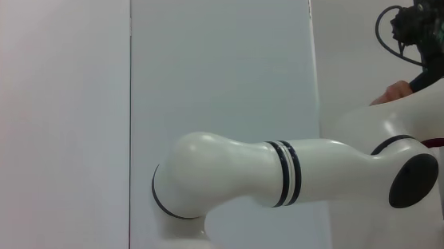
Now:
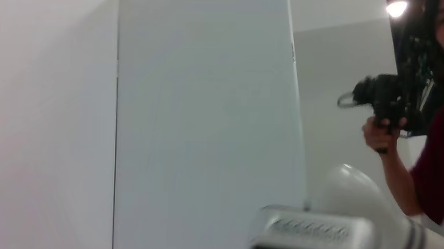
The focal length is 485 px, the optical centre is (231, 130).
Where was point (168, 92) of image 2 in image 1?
[182, 50]
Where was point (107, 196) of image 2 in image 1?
[122, 155]
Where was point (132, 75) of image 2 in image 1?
[145, 34]
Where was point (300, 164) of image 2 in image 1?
[315, 122]
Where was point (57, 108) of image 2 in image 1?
[70, 66]
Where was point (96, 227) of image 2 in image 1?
[112, 184]
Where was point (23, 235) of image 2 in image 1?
[41, 189]
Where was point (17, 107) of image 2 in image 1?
[31, 63]
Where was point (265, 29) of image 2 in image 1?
out of view
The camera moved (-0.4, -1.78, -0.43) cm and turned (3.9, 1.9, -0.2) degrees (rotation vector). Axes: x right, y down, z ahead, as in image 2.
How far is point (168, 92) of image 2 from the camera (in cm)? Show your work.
Same point in image 1: (182, 50)
Lens distortion: small
Without the rotation = (182, 50) rotated by (-3.9, -1.9, 0.2) degrees = (166, 83)
Disparity in y = 83 - 92 = -9 px, too small to triangulate
Depth ≈ 105.8 cm
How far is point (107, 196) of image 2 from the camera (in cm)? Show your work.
Same point in image 1: (122, 155)
Lens distortion: small
Without the rotation = (122, 155) rotated by (-3.9, -1.9, 0.2) degrees = (104, 188)
Disparity in y = 188 - 196 = -8 px, too small to triangulate
Depth ≈ 96.8 cm
